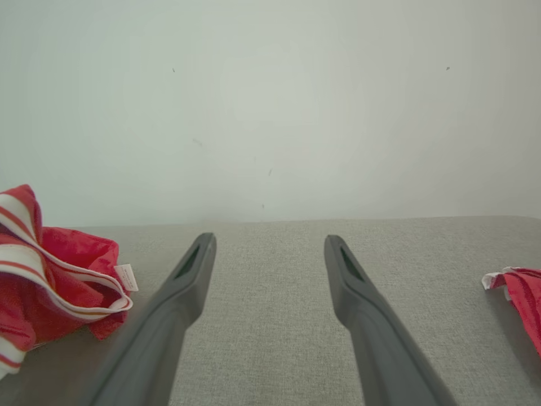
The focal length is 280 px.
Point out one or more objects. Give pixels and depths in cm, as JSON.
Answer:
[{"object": "white wall", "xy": [274, 113], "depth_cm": 61.7}]

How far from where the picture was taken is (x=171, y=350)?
67 mm

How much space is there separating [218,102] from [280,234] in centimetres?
36.4

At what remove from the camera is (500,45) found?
0.51 metres

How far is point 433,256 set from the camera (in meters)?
0.32

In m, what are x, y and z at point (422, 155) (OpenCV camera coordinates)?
(0.337, -0.104, 0.614)

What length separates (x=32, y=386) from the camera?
8.35 inches

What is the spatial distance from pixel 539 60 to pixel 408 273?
21.40 inches

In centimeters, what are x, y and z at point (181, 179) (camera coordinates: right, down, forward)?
(-22.8, -5.9, 71.5)

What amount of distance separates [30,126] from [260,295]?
0.79 meters

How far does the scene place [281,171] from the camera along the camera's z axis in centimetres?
67.2

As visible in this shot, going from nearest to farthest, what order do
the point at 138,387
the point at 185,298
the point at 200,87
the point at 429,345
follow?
the point at 138,387
the point at 185,298
the point at 429,345
the point at 200,87

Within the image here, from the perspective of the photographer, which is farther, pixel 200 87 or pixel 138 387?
pixel 200 87

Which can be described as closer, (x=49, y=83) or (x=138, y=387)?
(x=138, y=387)

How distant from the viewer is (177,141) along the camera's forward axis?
26.51 inches

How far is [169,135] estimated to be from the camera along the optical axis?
668 millimetres

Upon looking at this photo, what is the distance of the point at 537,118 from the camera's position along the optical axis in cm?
55.1

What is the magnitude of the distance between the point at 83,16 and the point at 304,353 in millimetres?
754
